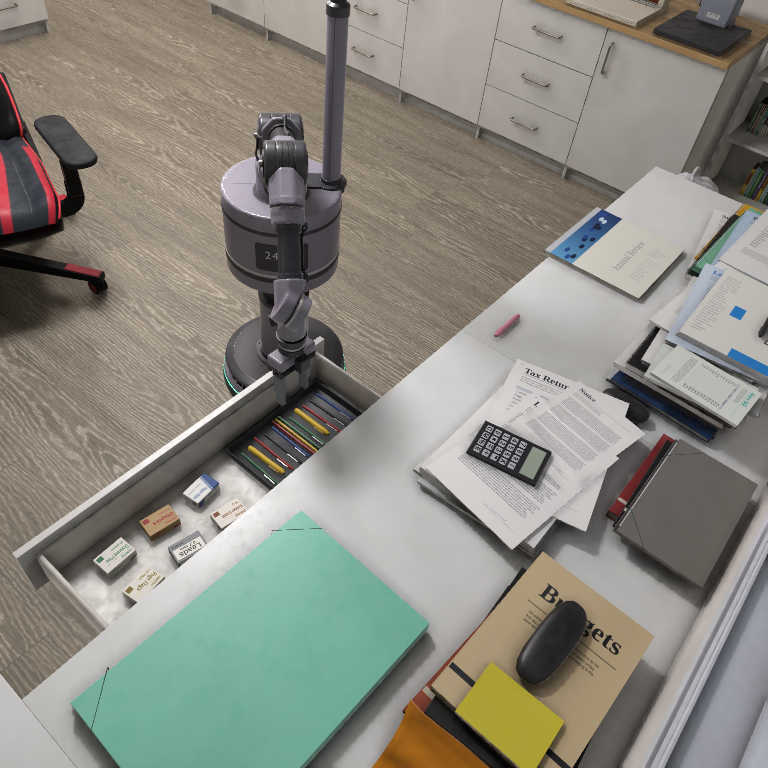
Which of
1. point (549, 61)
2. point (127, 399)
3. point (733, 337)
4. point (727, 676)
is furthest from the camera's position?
point (549, 61)

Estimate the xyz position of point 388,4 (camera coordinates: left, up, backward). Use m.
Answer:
(-0.026, 2.220, -4.010)

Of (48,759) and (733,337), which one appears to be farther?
(733,337)

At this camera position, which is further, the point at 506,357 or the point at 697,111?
the point at 697,111

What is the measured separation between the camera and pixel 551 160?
154.92 inches

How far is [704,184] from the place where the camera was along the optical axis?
2.729 m

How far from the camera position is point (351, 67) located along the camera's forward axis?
14.643 ft

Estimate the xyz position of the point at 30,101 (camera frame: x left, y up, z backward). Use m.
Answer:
(2.035, 1.626, -3.947)

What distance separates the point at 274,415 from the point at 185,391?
901mm

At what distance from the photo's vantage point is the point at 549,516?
1471 millimetres

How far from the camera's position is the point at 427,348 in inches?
112.85

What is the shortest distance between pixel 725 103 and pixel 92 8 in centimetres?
428.7

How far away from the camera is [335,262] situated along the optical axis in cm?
206.3

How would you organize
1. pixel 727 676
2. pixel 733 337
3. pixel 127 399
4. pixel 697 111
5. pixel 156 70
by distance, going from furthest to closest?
pixel 156 70, pixel 697 111, pixel 127 399, pixel 733 337, pixel 727 676

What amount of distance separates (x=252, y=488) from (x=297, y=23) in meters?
3.900

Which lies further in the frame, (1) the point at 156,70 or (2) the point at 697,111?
(1) the point at 156,70

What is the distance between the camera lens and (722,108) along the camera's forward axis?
339.7cm

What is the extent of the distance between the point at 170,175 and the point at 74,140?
1.150m

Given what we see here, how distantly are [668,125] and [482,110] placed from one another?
1.082m

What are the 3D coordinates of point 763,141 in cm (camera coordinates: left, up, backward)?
(-196.7, 125.7, -355.3)

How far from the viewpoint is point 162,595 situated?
132.3 cm

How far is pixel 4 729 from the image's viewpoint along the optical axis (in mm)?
1143

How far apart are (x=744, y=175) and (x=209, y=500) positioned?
3604 millimetres
